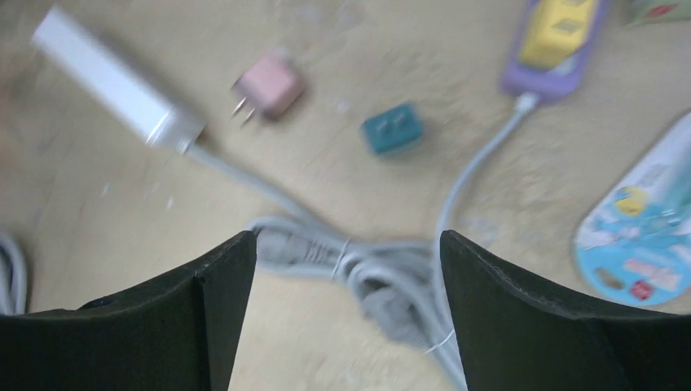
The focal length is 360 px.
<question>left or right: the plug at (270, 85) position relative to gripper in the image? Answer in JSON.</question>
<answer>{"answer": "left"}</answer>
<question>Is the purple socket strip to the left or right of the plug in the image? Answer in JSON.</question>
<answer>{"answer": "right"}</answer>
